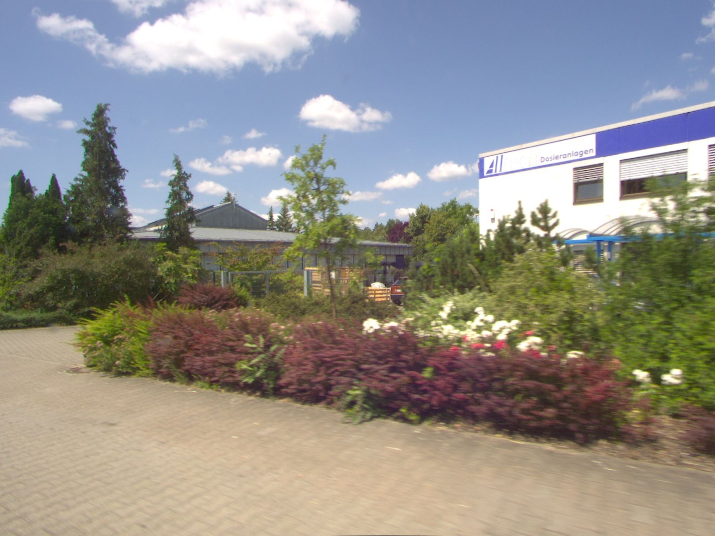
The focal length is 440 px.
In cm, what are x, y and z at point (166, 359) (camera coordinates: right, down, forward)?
(-266, 123, 630)

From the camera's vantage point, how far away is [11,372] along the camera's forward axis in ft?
23.8

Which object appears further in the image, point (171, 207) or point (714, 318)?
point (171, 207)

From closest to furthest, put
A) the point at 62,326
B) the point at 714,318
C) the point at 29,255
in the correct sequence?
the point at 714,318
the point at 62,326
the point at 29,255

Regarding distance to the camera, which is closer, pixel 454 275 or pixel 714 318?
pixel 714 318

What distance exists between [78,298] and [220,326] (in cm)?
1091

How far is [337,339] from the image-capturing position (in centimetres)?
492

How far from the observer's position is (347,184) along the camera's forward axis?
777 centimetres

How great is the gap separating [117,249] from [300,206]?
11196 mm

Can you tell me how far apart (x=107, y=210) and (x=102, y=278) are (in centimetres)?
510

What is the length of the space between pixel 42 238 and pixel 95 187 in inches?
112

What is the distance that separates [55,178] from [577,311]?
20.3 metres

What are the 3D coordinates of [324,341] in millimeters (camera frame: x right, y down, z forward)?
(-381, 835, 5162)

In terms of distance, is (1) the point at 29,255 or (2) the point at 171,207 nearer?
(1) the point at 29,255

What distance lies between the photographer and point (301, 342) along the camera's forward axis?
5.25m

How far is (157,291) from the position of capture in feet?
66.2

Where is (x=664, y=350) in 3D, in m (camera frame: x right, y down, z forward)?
(3.67, 0.95, 5.00)

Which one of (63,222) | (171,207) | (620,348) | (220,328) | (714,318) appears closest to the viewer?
(714,318)

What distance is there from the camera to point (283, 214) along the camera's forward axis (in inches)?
2830

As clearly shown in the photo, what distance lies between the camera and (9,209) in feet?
55.5

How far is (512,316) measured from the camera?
604cm

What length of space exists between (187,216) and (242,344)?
55.7 ft

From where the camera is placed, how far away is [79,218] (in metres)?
18.6
